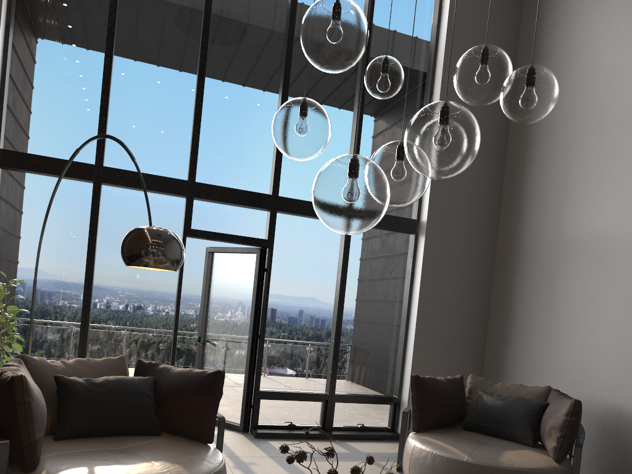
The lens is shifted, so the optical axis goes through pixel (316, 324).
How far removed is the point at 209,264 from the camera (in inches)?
243

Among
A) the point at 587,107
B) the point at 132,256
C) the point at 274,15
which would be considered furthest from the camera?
the point at 274,15

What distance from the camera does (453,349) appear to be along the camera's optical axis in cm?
624

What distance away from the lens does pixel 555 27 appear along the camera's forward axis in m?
5.74

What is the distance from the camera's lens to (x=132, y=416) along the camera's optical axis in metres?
3.57

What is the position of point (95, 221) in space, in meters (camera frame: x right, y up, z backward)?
(-2.07, 0.97, -5.08)

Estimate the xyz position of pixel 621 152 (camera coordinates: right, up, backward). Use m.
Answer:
(2.72, 1.54, -4.80)

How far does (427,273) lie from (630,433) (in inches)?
101

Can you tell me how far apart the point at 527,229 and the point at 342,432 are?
3.00 m

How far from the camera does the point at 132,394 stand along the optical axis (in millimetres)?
3606

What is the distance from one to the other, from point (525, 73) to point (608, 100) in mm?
4021

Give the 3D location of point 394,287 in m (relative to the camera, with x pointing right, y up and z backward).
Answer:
(0.90, 0.44, -6.25)

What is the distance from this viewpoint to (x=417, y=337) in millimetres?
6080

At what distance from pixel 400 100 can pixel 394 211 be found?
49.1 inches

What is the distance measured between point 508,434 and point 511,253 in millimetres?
2331

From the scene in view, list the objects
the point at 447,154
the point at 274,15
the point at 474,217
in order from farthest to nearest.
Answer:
the point at 474,217
the point at 274,15
the point at 447,154

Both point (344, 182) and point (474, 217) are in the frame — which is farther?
point (474, 217)

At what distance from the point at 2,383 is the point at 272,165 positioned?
3698 mm

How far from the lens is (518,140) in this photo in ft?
20.2

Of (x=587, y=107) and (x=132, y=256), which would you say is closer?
(x=132, y=256)

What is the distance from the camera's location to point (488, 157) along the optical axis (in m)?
6.25

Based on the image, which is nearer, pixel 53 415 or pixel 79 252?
pixel 53 415

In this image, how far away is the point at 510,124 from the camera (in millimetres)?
6297
